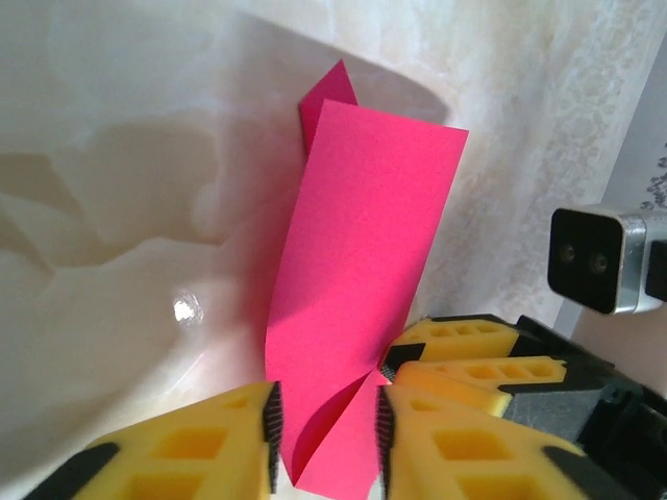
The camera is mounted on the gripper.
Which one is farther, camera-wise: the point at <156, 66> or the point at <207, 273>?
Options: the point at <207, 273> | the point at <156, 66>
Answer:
the point at <207, 273>
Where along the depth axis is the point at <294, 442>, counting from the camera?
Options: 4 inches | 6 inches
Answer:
6 inches
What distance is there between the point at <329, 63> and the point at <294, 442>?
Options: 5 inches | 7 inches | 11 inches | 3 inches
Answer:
5 inches
